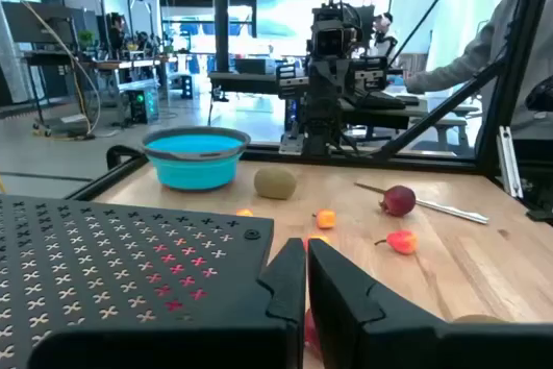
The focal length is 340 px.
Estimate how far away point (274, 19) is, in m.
1.114
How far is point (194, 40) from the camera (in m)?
5.378
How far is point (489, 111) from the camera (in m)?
0.678
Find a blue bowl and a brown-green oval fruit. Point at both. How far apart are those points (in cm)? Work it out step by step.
Blue bowl: pixel (197, 167), depth ~ 55.7 cm
Brown-green oval fruit: pixel (275, 182), depth ~ 55.9 cm
Gap across the image ~ 13.2 cm
Depth gap = 55.9 - 55.7 = 0.2 cm
Total distance = sqrt(gap across the image**2 + depth gap**2) = sqrt(13.2**2 + 0.2**2) = 13.2 cm
